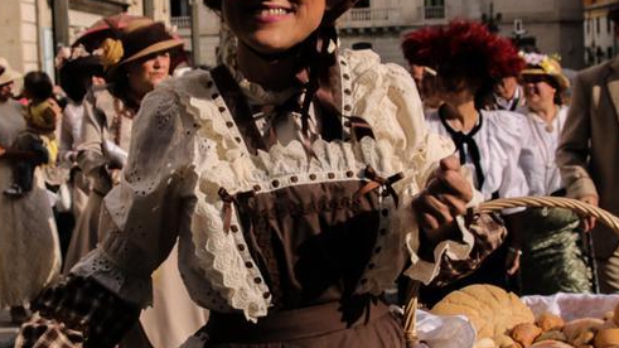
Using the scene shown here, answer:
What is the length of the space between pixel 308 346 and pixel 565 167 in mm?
4747

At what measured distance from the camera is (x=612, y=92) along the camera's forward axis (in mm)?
7141

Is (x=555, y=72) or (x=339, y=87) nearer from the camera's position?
(x=339, y=87)

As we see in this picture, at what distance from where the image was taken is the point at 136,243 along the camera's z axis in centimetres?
287

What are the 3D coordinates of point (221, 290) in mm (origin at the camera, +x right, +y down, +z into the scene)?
(-171, 226, 2649)

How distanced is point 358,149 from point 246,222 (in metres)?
0.28

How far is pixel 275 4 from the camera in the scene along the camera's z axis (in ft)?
8.98

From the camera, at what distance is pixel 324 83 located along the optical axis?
9.41 ft

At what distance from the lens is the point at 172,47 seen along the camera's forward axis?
7.20m

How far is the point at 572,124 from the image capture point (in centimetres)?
733

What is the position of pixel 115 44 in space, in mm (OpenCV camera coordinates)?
(-1052, -700, 7393)

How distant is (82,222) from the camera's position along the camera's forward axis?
6.92 metres

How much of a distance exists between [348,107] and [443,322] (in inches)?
18.9

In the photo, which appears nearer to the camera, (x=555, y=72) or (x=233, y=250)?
(x=233, y=250)

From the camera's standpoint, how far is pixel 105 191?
6915 mm

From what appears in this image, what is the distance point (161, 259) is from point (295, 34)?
23.1 inches

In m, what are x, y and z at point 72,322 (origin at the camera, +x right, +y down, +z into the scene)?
(-0.49, 0.31, 2.82)

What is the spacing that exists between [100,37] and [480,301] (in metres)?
5.80

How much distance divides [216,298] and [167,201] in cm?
26

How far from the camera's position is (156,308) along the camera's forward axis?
642 cm
